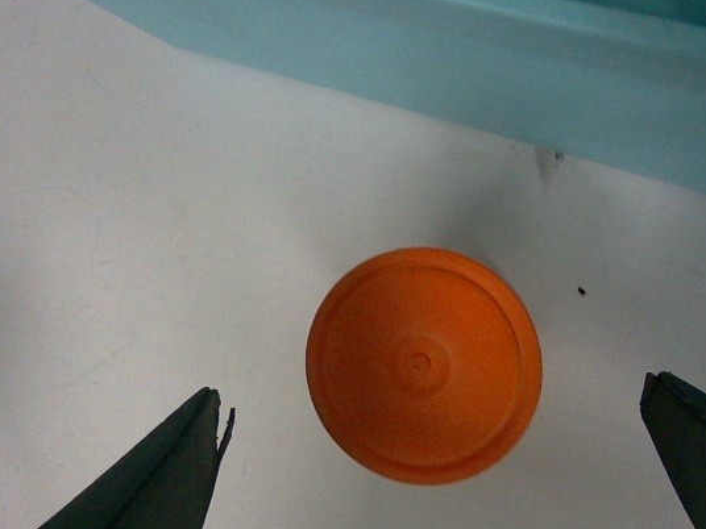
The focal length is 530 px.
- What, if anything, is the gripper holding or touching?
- The gripper does not appear to be holding or touching anything.
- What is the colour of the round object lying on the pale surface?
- The round object is orange.
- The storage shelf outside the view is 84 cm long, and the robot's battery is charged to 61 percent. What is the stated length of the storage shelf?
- 84 cm
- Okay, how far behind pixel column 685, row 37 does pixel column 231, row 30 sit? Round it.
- about 0.08 m
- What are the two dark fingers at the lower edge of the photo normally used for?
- Grasping and picking up objects
